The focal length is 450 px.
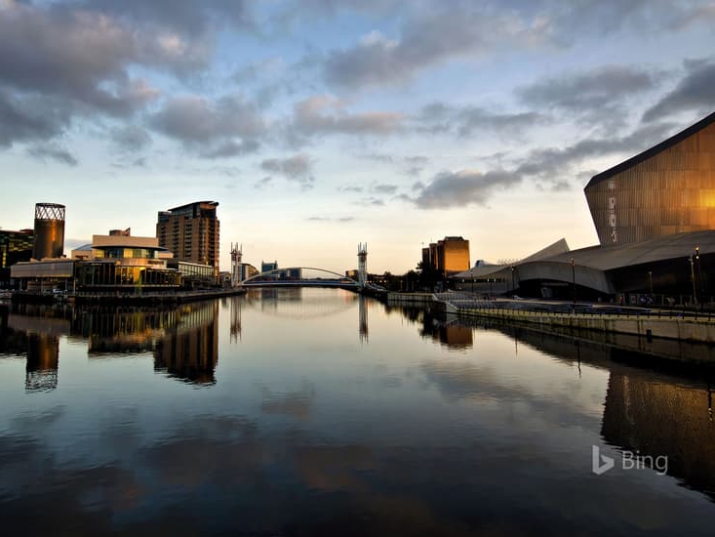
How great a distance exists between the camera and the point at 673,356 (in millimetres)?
34740

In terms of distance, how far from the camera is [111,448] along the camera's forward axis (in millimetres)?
15737

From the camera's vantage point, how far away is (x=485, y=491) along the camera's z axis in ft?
42.2

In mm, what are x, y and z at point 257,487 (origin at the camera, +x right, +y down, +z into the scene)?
(-2926, 6369, 12917)

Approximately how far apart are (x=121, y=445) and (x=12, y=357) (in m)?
26.9

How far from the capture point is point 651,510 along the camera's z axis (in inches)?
474

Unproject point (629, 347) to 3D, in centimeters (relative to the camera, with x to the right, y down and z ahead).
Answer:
(2425, 705, 4046)

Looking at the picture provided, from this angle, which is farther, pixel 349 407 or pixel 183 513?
pixel 349 407

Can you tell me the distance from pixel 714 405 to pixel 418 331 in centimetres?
3825

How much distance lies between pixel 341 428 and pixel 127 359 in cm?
2367

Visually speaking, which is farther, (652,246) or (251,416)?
(652,246)

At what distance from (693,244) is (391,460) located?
209ft

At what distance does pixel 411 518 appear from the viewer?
11.4 metres

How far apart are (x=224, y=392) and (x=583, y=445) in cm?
1742

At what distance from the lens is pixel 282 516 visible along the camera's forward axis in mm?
11376

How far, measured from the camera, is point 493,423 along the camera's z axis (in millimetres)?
19200

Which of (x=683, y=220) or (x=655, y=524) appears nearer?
(x=655, y=524)

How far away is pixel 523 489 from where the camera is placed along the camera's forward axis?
13013 mm

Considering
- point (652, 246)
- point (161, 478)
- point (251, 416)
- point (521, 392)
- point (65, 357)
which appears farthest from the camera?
point (652, 246)

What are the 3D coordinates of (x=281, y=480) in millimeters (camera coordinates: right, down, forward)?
(-2290, 6371, 13353)

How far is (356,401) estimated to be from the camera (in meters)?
22.8

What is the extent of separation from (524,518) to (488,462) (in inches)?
143

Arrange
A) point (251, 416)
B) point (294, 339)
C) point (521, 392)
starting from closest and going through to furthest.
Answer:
point (251, 416) < point (521, 392) < point (294, 339)
